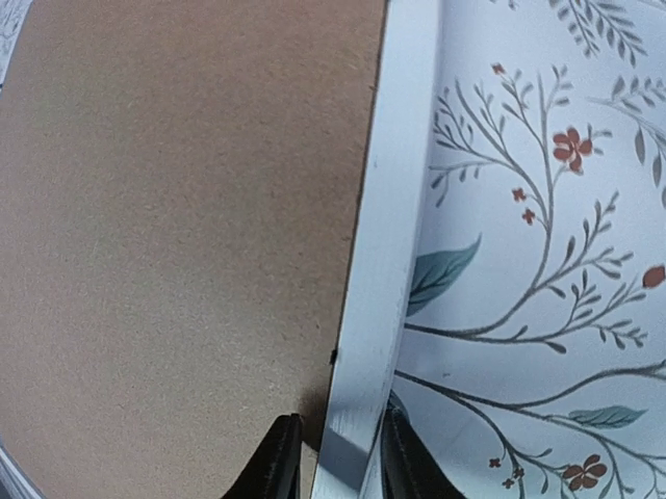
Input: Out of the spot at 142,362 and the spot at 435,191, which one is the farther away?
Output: spot at 142,362
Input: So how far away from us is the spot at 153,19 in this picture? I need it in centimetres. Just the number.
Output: 12.5
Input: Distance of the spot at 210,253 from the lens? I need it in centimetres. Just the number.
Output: 11.2
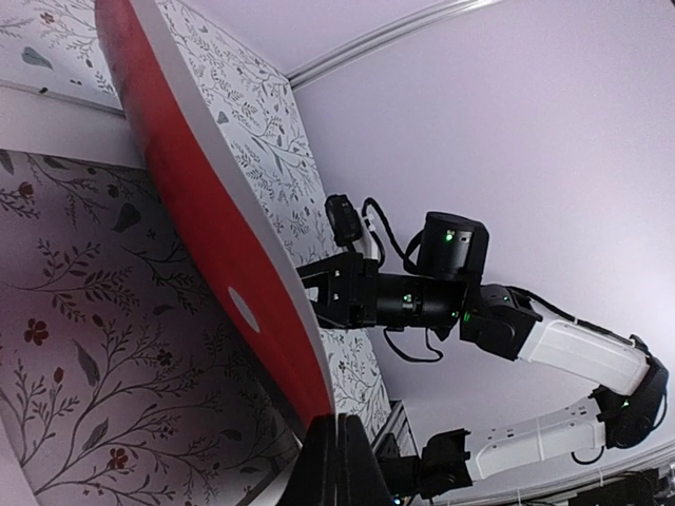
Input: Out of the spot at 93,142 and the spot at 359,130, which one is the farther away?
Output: spot at 359,130
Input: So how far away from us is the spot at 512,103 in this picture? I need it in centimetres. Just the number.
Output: 59.5
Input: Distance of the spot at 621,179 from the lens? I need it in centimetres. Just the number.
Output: 51.9
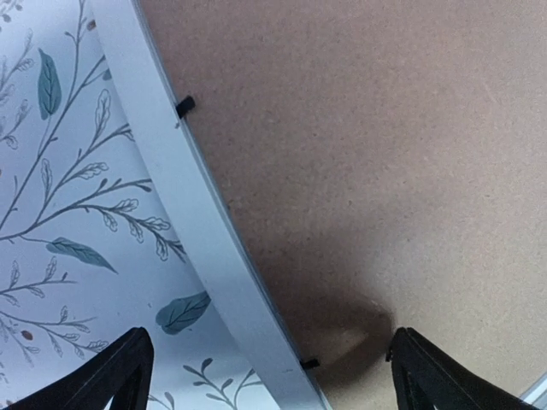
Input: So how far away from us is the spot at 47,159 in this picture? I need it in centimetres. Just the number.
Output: 9.4
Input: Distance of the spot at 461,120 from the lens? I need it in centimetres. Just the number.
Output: 9.2
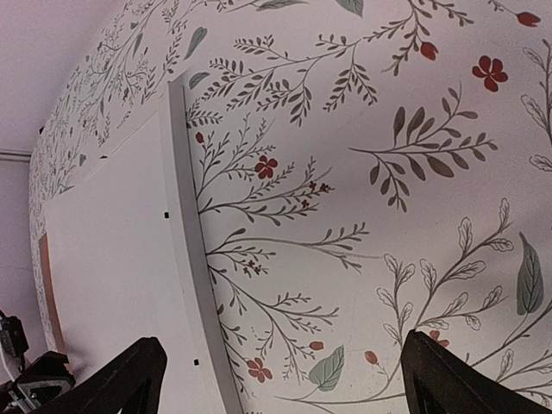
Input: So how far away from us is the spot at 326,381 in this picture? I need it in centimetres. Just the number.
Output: 14.1
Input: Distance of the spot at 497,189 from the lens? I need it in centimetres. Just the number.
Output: 9.9
